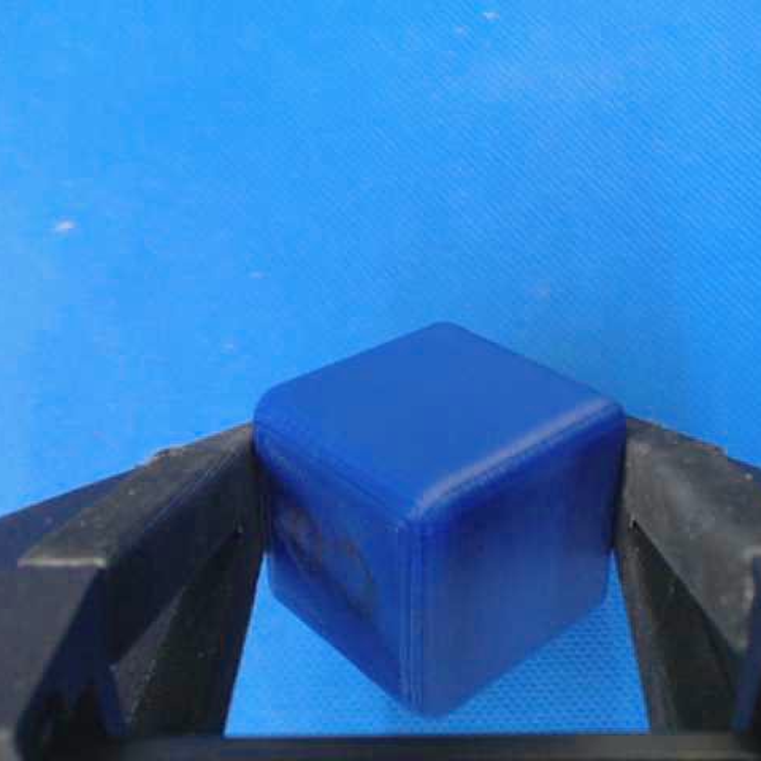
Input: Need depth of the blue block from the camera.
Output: 12.4 centimeters
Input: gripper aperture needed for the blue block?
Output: 5.6 centimeters
